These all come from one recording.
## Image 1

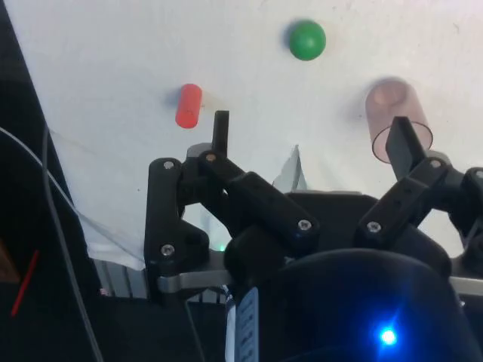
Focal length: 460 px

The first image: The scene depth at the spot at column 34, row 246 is 170.1 cm.
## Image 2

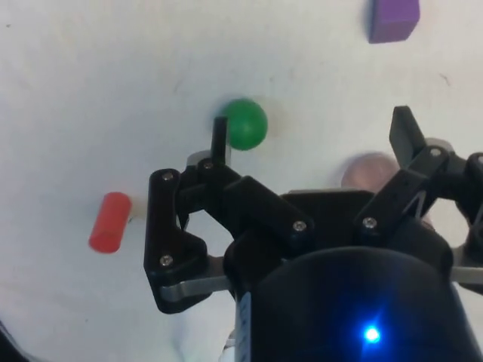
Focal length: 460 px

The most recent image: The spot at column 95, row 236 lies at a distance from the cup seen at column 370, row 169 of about 26.9 cm.
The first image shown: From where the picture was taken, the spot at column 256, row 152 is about 70.5 cm away.
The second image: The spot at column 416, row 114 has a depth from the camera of 41.3 cm.
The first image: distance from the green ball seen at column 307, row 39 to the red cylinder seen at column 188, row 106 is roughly 16.7 cm
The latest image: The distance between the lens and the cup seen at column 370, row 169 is 43.8 cm.
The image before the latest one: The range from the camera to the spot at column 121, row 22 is 55.3 cm.
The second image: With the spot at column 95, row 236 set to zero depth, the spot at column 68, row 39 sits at -6.7 cm.
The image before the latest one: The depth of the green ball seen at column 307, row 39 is 51.8 cm.
